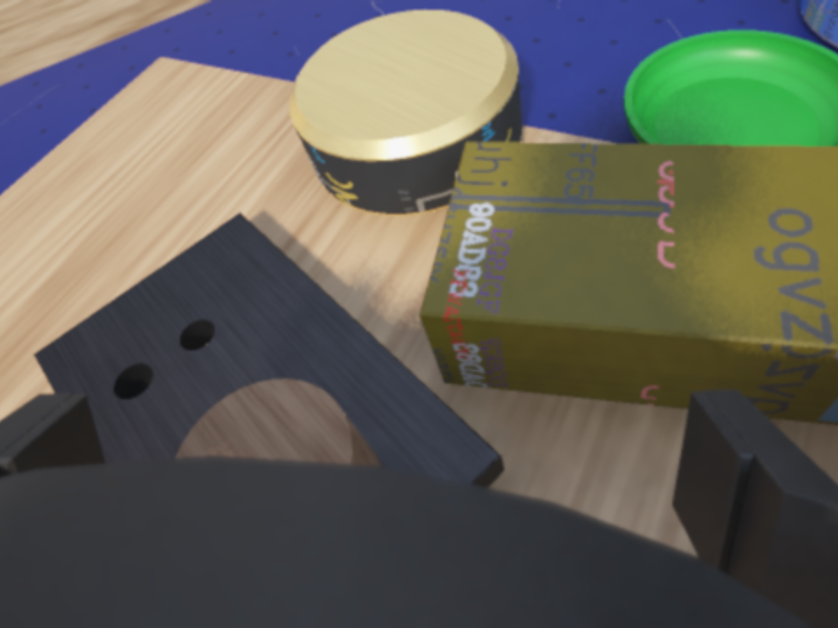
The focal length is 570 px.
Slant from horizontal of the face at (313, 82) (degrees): 0
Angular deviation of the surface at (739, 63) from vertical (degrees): 53
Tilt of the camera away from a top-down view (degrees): 36
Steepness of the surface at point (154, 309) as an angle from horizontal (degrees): 0
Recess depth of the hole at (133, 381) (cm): 0.9
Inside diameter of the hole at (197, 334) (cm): 1.2
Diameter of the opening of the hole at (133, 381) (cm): 1.2
